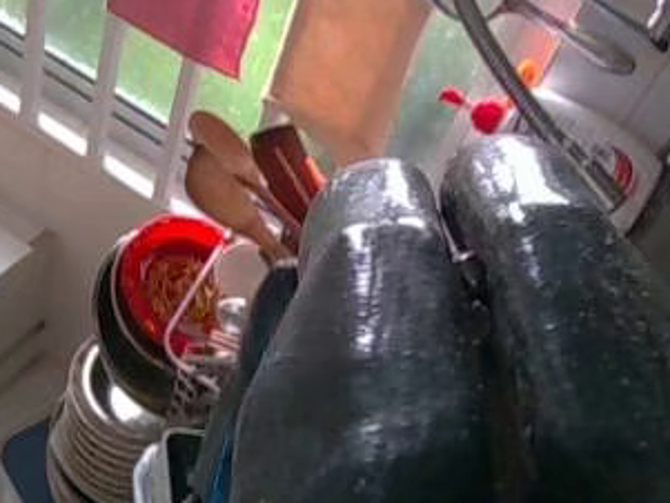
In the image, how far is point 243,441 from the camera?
64 mm

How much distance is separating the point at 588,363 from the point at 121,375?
0.820 metres

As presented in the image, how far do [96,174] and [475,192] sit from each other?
0.998 m

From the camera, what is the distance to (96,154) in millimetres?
1011

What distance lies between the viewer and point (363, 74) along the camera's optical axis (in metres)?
0.811

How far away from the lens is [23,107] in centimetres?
103.3

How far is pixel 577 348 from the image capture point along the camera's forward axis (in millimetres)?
61

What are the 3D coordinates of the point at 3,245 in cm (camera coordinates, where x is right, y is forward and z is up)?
(-39.9, 108.8, 0.8)

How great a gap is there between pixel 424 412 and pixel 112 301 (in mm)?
820

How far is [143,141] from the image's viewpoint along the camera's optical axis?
1.034 metres

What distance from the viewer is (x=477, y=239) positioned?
7.4cm

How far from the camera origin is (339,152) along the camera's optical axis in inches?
33.73

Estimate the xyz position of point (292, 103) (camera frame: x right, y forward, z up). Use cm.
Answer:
(-4.0, 84.1, 14.0)

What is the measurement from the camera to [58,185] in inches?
42.29

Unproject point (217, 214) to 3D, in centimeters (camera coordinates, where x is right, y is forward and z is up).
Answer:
(-11.0, 83.6, 3.5)
